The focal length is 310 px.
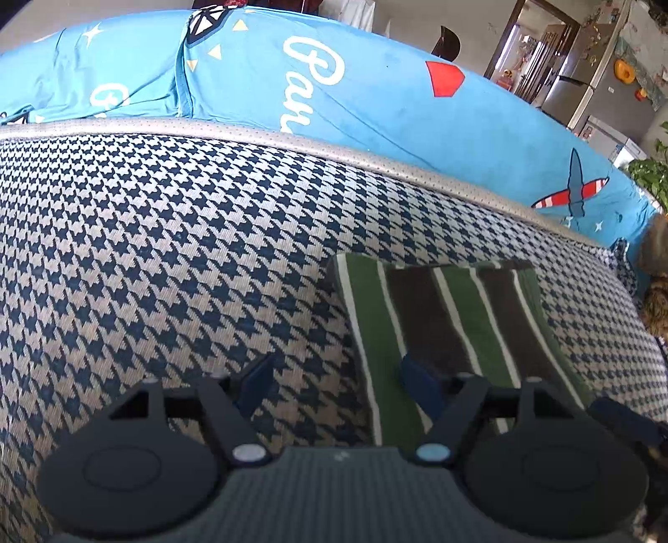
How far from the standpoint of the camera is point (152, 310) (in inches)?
7.34

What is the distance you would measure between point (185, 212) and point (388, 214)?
7.77 inches

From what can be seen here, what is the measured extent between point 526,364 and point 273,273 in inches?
7.70

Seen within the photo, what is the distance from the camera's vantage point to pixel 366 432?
6.94 inches

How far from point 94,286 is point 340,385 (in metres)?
0.196

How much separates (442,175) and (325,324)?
294 mm

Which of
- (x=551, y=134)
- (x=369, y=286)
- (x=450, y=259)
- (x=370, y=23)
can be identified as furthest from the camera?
(x=370, y=23)

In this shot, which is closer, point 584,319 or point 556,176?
point 584,319

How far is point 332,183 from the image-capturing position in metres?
0.320

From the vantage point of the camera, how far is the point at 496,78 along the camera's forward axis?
3.055 m

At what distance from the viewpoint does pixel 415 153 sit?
0.386m

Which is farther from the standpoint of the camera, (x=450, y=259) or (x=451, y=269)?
(x=450, y=259)

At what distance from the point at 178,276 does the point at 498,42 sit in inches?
168.84

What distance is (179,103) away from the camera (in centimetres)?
31.2

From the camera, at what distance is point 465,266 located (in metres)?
0.222

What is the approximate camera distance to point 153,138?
30.2 cm

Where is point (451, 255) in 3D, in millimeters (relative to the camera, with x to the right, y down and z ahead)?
(112, -33, 301)

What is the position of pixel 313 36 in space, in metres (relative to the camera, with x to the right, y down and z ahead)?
(-0.034, -0.313, 0.293)

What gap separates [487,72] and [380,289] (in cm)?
414.8

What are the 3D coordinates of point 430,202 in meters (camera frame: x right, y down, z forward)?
(0.109, -0.104, 0.356)

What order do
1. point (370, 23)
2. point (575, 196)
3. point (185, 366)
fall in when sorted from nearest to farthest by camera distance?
point (185, 366), point (575, 196), point (370, 23)

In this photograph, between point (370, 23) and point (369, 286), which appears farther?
point (370, 23)

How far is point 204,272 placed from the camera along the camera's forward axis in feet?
0.710
